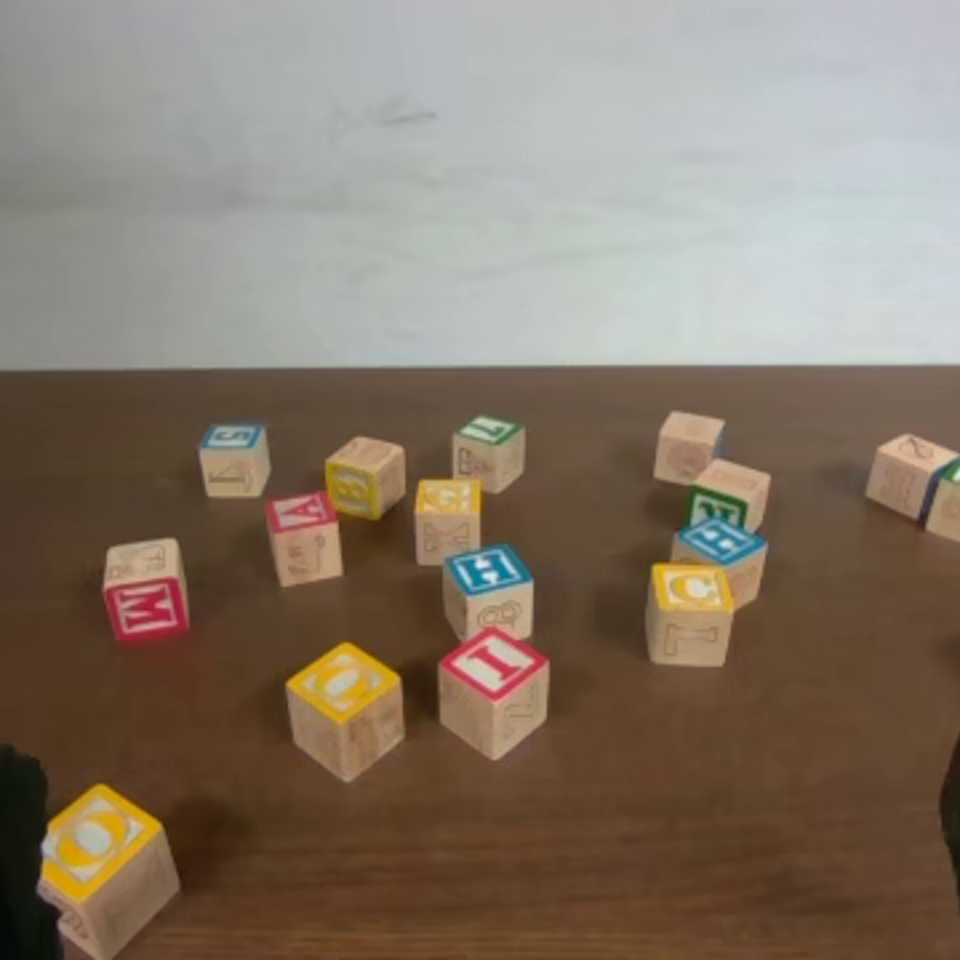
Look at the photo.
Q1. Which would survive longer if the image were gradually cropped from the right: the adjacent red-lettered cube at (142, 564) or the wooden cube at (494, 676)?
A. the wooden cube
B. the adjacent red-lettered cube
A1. B

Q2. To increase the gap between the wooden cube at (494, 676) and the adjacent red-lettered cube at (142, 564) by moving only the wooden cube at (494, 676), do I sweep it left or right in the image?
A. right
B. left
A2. A

